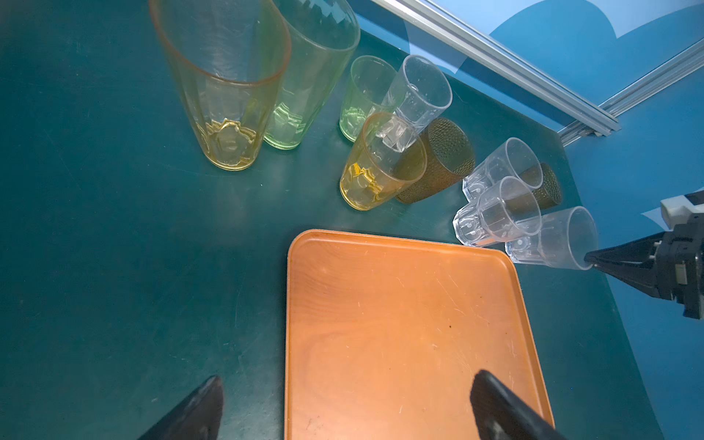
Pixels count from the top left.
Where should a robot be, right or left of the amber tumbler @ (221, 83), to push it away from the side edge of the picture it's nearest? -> left
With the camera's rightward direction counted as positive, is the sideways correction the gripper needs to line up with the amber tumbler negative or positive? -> negative
